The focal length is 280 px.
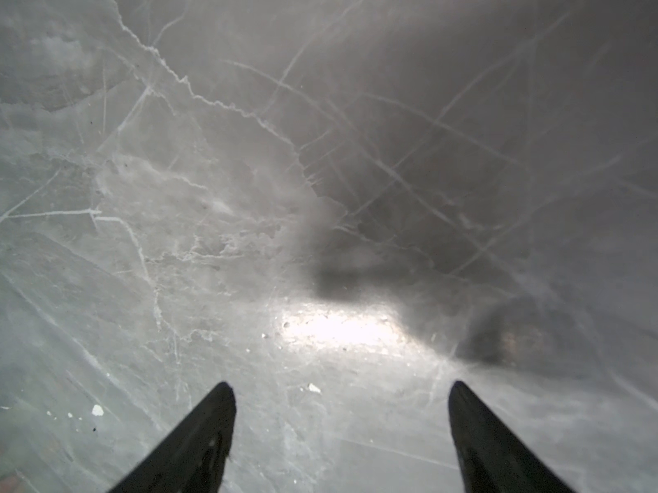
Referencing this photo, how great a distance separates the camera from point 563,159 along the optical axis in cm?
8.2

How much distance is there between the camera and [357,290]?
116mm

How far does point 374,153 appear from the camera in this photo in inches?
3.93

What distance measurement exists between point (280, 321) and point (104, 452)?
0.200 m

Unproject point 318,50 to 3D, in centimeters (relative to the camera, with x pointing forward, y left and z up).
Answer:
(9.8, 0.4, 6.6)

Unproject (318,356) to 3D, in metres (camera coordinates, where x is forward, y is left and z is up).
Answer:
(0.130, 0.005, -0.048)

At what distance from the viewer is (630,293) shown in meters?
0.085

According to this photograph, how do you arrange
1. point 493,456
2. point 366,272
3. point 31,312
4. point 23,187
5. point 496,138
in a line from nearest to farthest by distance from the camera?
1. point 493,456
2. point 496,138
3. point 366,272
4. point 23,187
5. point 31,312

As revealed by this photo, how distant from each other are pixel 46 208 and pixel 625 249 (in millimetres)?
274

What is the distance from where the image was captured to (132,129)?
13.3 centimetres

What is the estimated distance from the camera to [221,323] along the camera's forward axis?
0.476ft

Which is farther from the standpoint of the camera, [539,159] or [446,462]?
[446,462]

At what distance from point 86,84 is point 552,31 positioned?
0.192 m

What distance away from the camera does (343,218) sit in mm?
110

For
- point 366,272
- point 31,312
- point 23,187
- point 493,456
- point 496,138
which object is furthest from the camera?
point 31,312

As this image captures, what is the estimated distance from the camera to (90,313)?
0.179 m

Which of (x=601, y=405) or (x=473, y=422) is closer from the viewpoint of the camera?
(x=473, y=422)

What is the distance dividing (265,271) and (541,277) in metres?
0.108

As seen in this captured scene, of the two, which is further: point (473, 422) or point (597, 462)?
point (597, 462)

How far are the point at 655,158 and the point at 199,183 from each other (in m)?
0.162

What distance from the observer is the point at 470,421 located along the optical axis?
0.250 feet

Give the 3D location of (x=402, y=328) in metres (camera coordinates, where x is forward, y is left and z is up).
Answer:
(0.113, -0.030, -0.031)

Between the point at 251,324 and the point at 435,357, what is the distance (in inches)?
3.37
